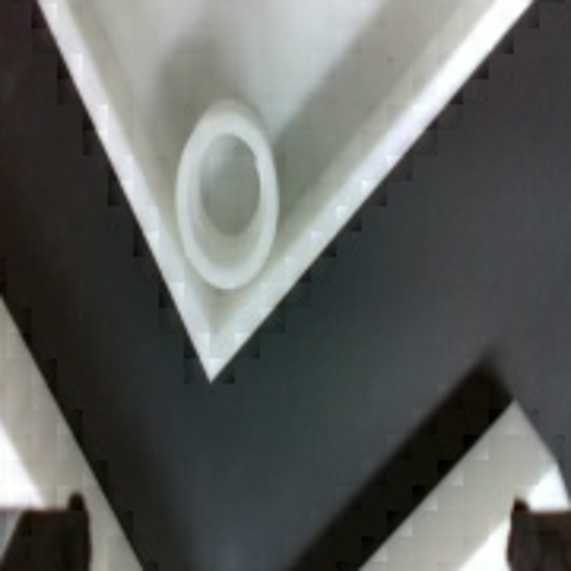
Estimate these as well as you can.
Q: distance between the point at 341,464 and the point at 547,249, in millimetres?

Straight line: 95 millimetres.

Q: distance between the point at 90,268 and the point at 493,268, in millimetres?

Straight line: 156 millimetres.

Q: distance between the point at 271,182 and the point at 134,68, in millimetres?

Straight line: 56 millimetres.

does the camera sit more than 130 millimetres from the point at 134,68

Yes.

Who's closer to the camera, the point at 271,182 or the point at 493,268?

Should be the point at 271,182.

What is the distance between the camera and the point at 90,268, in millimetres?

Estimated at 188 millimetres.

